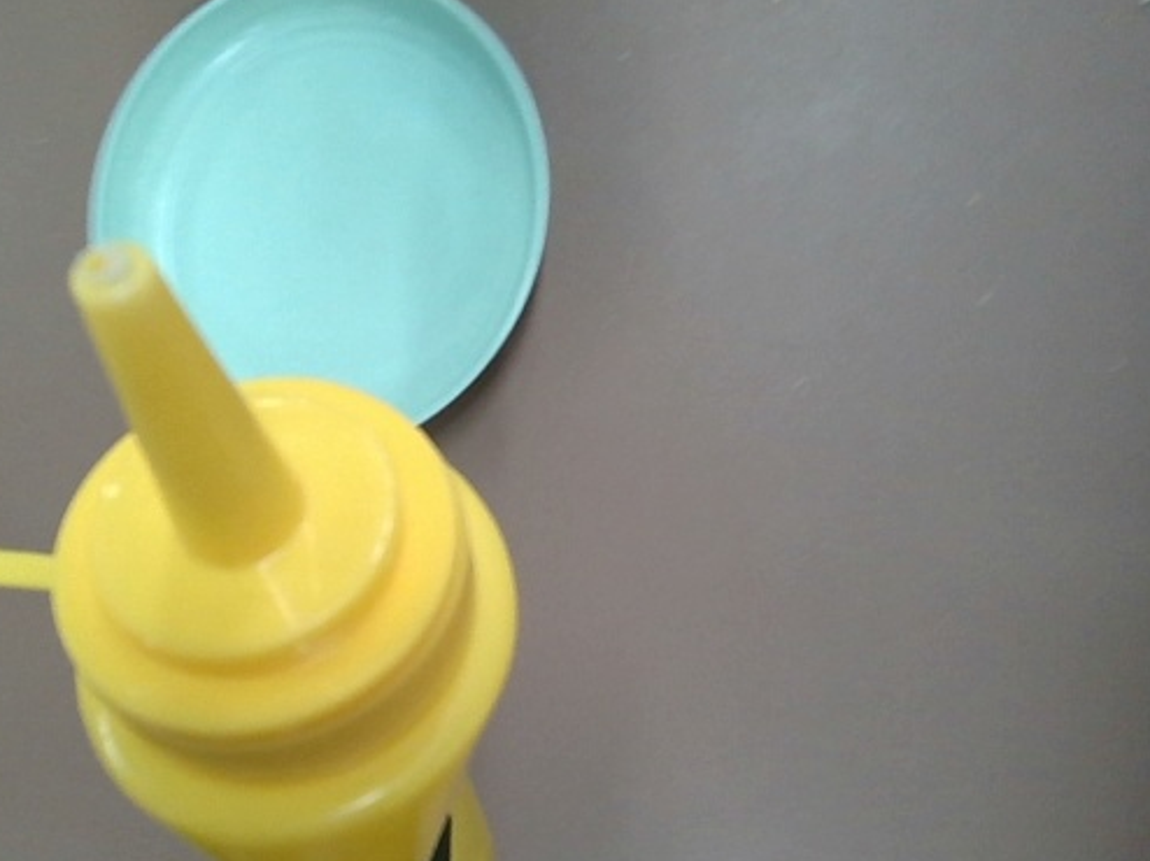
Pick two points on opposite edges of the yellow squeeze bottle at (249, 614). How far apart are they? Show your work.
Real size: about 4.3 cm
Edges: (113, 773), (410, 427)
Apparent size = sqrt((410 - 113)^2 + (773 - 427)^2) = 456 px
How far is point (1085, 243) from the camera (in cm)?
32.2
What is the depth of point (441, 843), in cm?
14.4
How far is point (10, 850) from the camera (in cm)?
44.5
